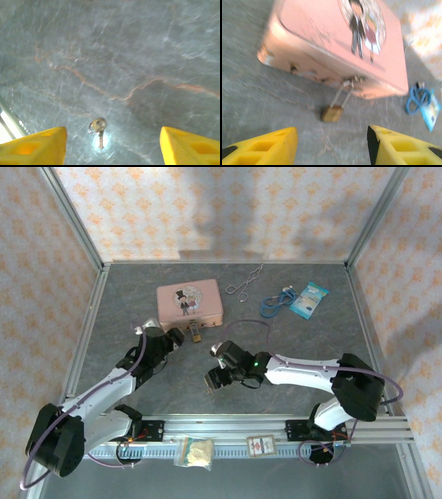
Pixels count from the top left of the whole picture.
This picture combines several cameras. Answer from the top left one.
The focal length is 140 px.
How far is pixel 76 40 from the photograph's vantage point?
183 millimetres

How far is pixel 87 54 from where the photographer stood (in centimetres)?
17.6

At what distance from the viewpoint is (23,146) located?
0.073 m

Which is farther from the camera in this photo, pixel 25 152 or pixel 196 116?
pixel 196 116

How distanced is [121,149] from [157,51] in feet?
0.365

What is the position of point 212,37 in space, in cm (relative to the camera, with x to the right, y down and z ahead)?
(9.6, -4.3, 13.1)

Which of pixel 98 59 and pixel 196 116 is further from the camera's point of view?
pixel 98 59

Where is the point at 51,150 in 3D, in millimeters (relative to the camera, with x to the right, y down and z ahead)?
(-30, 35, 74)

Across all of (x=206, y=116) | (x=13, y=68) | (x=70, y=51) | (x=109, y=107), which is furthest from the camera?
(x=13, y=68)

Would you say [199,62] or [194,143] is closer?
[194,143]

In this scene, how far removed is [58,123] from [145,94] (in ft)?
0.381

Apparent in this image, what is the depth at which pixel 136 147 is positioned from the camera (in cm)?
14.9

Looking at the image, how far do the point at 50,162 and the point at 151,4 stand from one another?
0.167 meters

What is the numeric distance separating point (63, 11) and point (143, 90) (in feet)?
0.496

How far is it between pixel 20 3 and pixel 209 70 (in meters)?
0.278

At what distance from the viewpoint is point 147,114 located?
0.147 meters

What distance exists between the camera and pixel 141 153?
0.146 metres

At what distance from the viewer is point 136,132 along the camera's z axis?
15.0cm

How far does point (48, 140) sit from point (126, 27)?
13.6 cm

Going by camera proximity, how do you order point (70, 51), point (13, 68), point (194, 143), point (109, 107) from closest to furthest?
point (194, 143) < point (109, 107) < point (70, 51) < point (13, 68)

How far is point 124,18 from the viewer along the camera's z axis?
0.163m

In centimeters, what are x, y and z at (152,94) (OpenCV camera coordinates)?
(4.3, 1.3, 14.7)

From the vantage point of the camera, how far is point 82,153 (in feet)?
0.558
